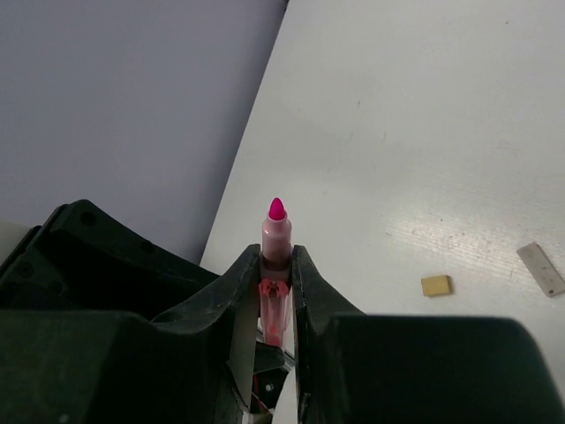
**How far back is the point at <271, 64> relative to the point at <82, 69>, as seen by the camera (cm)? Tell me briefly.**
It's 17 centimetres farther away.

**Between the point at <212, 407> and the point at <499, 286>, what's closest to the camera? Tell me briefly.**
The point at <212, 407> is closest.

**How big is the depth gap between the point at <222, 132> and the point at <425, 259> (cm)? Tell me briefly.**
by 36 centimetres

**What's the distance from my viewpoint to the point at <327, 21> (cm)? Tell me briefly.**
Estimated at 68 centimetres.

